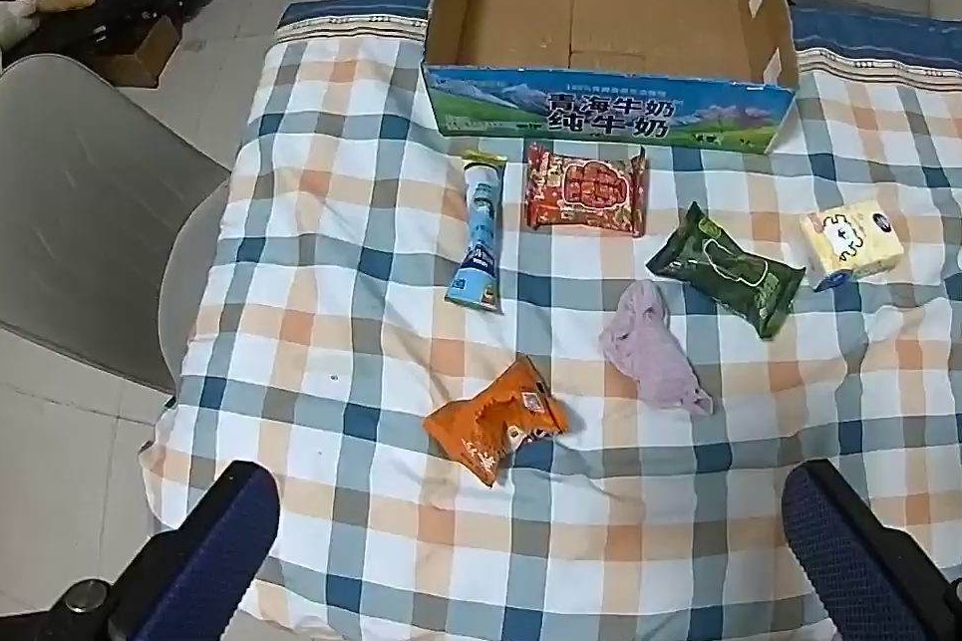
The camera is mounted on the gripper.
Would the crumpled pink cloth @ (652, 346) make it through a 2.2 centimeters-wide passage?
No
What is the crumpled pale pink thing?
It looks like a small piece of cloth.
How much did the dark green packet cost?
Can't tell from the photo.
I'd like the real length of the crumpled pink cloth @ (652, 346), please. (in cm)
10.2
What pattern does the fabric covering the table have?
It has a checked pattern in white, orange and blue.
